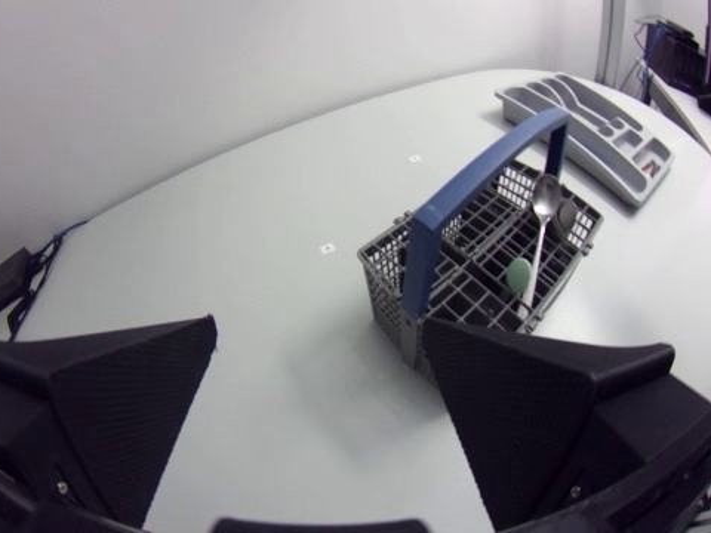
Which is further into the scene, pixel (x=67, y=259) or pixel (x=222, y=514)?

pixel (x=67, y=259)

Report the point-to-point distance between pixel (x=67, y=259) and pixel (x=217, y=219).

39.5 centimeters

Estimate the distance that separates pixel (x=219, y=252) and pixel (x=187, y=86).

35.2 centimeters

